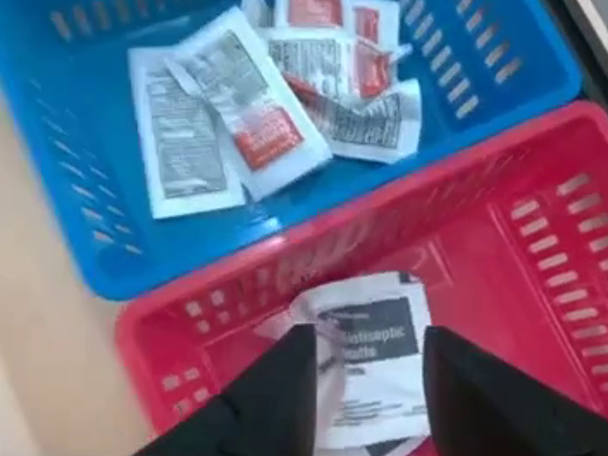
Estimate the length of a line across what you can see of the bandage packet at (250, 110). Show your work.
Real size: about 6.2 cm
Edges: (200, 29), (293, 180)
Size in the image = sqrt((293 - 200)^2 + (180 - 29)^2) = 177 px
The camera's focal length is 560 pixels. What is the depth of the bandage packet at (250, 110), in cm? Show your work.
Depth = focal length * real size / size in the image = 560 * 6.2 / 177 = 19.6 cm
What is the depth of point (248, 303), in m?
0.175
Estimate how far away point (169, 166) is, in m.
0.195
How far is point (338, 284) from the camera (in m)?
0.188
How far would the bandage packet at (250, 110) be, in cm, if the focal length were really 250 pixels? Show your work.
Depth = focal length * real size / size in the image = 250 * 6.2 / 177 = 8.8 cm
